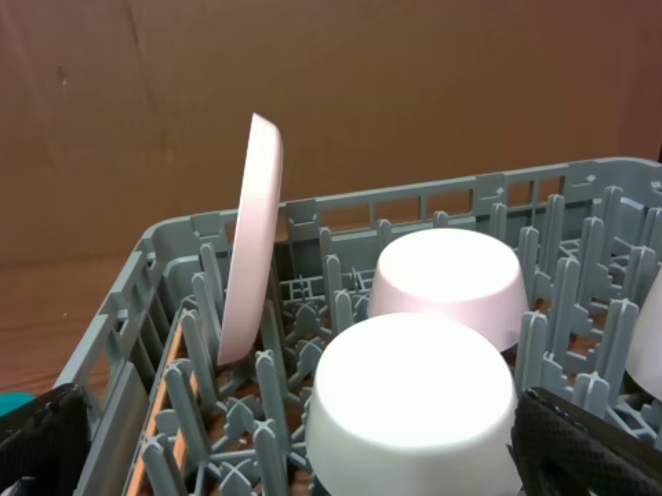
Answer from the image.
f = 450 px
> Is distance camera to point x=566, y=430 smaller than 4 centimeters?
no
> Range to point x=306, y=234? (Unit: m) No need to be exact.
0.45 meters
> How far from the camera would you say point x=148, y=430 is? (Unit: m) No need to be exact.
0.30 meters
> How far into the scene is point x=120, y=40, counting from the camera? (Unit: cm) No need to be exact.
50 centimeters
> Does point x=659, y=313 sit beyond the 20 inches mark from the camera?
no
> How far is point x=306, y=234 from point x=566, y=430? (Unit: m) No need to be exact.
0.38 meters
